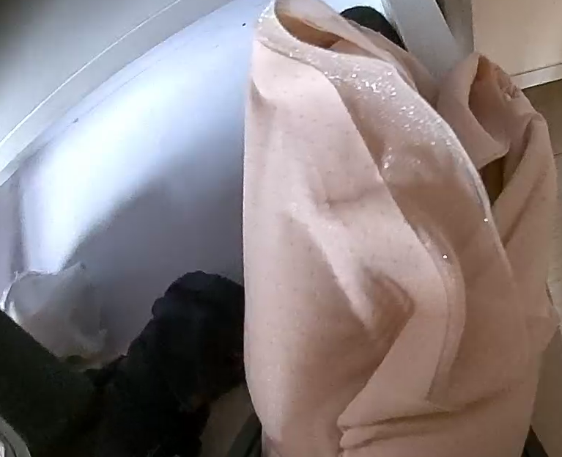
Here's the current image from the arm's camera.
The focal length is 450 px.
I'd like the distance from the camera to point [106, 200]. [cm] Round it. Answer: 36 cm.
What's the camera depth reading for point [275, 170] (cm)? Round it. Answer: 10 cm.
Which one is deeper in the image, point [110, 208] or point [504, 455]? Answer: Point [110, 208].
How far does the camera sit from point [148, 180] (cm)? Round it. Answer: 35 cm.
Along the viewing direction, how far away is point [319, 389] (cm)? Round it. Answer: 9 cm.
